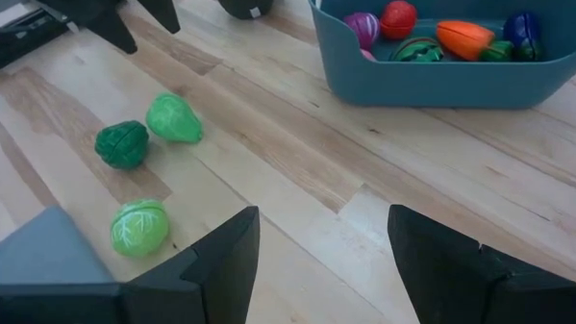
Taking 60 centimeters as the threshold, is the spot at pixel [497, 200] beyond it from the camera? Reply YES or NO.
NO

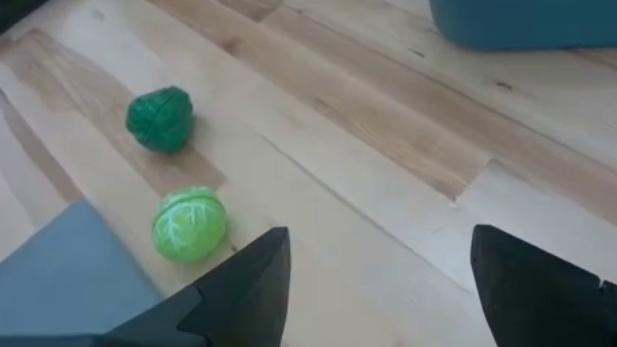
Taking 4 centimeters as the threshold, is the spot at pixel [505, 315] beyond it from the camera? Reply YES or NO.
YES

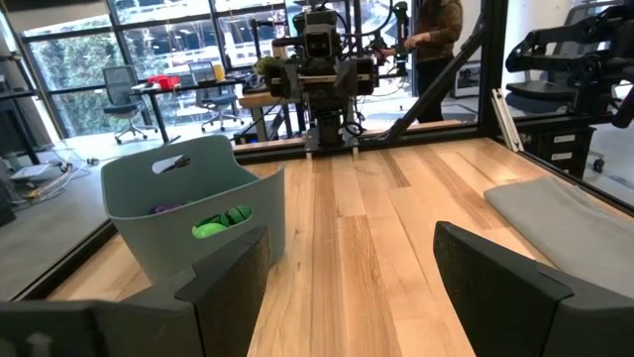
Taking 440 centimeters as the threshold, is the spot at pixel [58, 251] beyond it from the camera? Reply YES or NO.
NO

